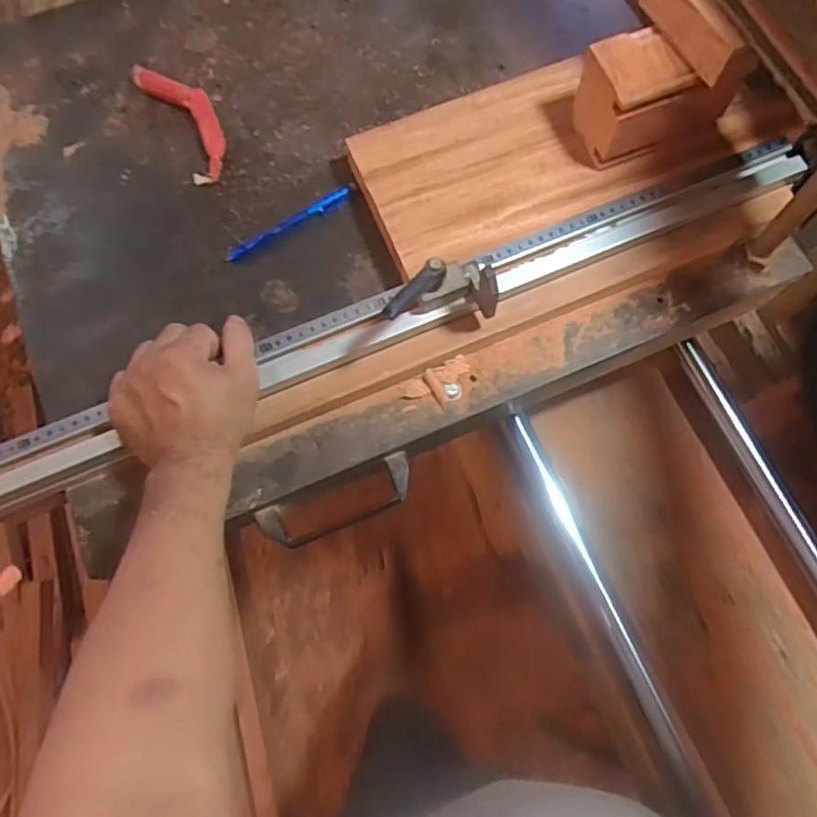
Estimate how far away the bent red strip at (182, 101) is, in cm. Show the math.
Edges: (139, 65), (211, 183)
Physical span ≈ 13.6 cm
Span in the image = √((211 - 139)² + (183 - 65)²) = 138 px
Focal length ≈ 620 px
Distance from the camera = focal length · physical span / span in the image = 620 · 13.6 / 138 = 61.1 cm
